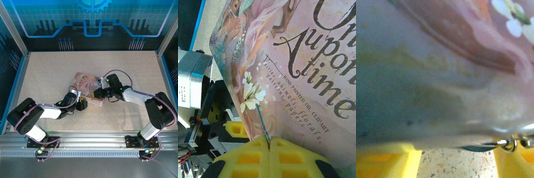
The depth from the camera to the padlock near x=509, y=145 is 2.8 inches.
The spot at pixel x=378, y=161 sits 2.5 inches from the camera.
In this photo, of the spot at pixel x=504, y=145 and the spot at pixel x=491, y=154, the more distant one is the spot at pixel x=491, y=154.
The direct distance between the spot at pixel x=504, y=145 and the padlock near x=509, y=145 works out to 0.1 inches.
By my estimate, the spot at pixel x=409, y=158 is 2.9 inches from the camera.
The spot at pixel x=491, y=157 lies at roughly 4.5 inches from the camera.
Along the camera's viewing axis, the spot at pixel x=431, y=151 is 3.9 inches out.
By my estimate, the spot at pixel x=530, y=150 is 2.6 inches from the camera.
